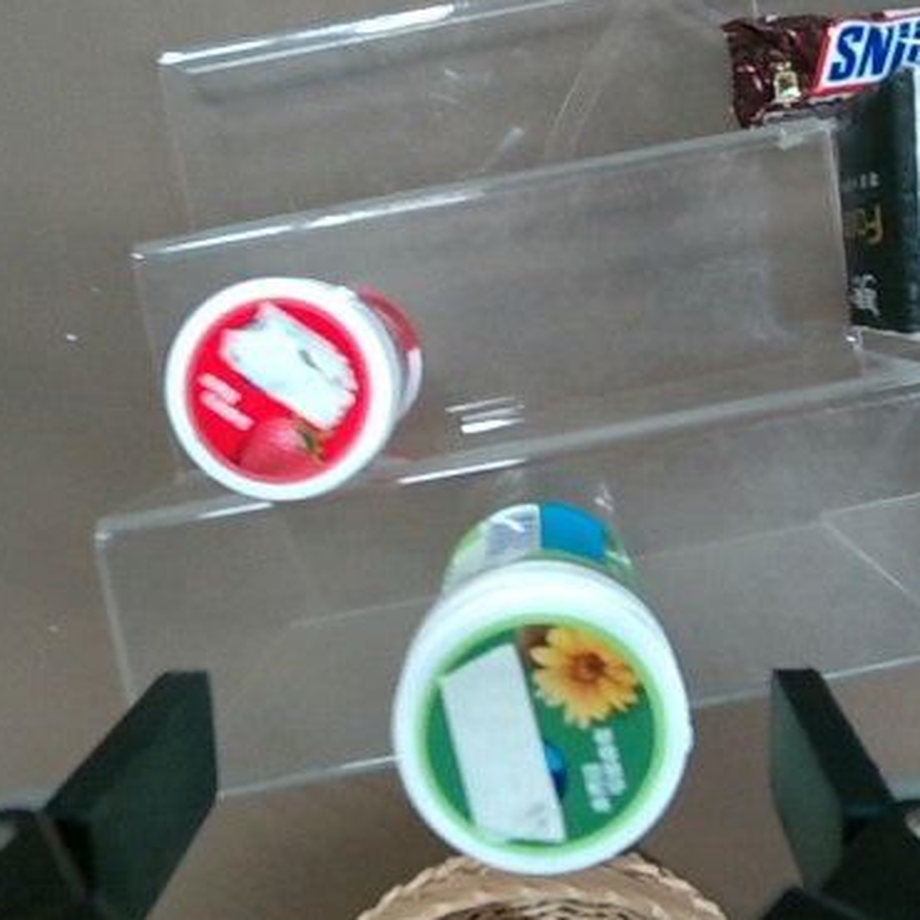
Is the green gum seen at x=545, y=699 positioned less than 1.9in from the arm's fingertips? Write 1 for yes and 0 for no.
1

